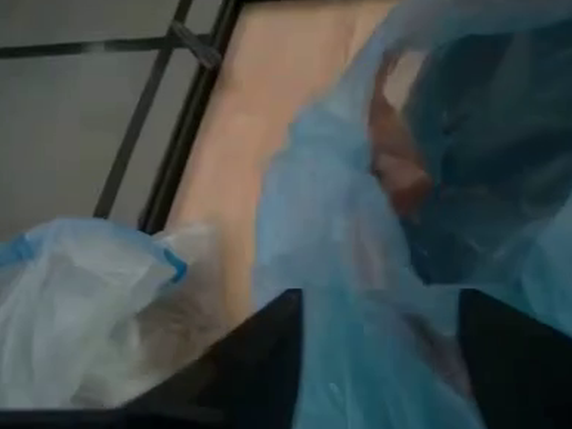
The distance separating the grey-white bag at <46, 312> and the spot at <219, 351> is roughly 0.36 m.
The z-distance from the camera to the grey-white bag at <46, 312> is 0.39 m.
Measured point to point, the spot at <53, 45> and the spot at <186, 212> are 2.11 m apart.
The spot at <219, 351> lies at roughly 0.08 m from the camera.
